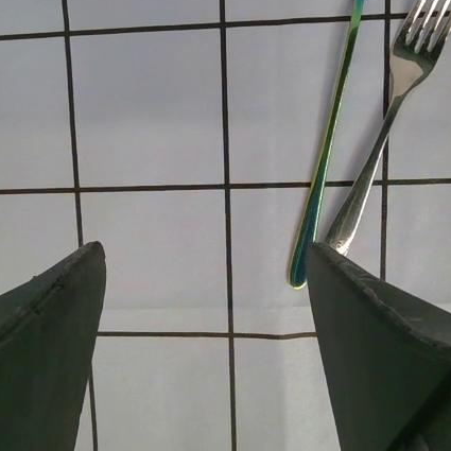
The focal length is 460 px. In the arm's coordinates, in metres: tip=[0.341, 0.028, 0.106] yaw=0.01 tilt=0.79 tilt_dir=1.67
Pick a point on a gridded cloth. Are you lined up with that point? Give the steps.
Gridded cloth: pixel (77, 85)
Spot straight below the gripper: (223, 214)
Offset right in the image ≈ -0.077 m
Offset up in the image ≈ 0.070 m
Image right, in the arm's axes = (cos(yaw), sin(yaw)) = (cos(0.01), sin(0.01)) = (1.000, 0.010)
Image up, in the arm's axes = (-sin(yaw), cos(yaw)) = (-0.010, 1.000)
Move = offset right * image right + offset up * image up = -0.077 * (1.000, 0.010) + 0.070 * (-0.010, 1.000) = (-0.078, 0.069) m
Target = tip + move = (0.341, 0.028) + (-0.078, 0.069) = (0.263, 0.097) m
Length of the move = sqrt((-0.078)^2 + 0.069^2) = 0.104 m
Lined up (within 0.02 m)? 0.104 >= 0.02, so no
